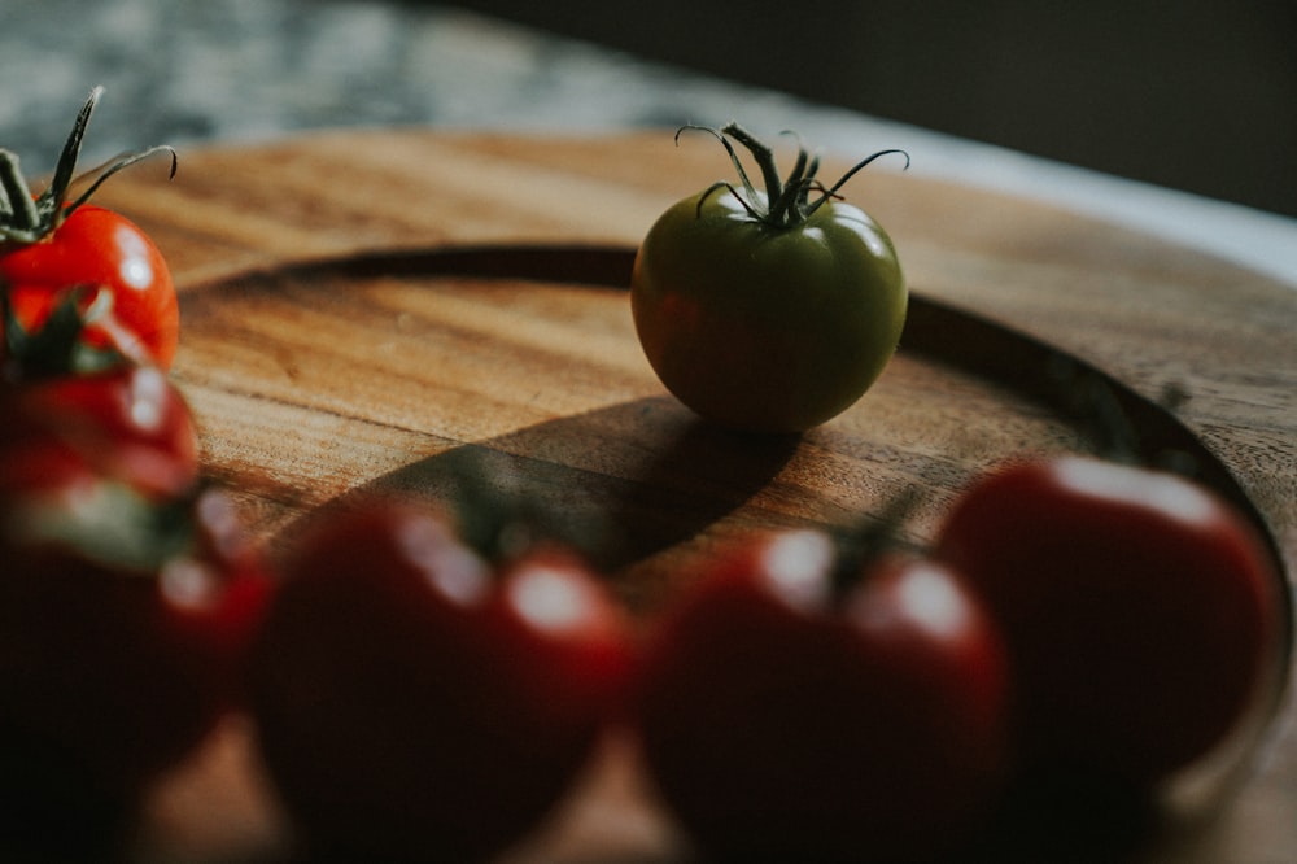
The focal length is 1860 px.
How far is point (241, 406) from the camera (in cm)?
29.7
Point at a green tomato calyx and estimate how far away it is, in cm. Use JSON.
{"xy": [777, 188], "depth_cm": 27.8}
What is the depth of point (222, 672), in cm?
18.7
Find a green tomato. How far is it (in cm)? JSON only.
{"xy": [768, 300], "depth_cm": 27.6}
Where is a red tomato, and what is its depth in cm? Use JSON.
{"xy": [824, 708], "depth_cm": 17.5}
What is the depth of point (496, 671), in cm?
17.6
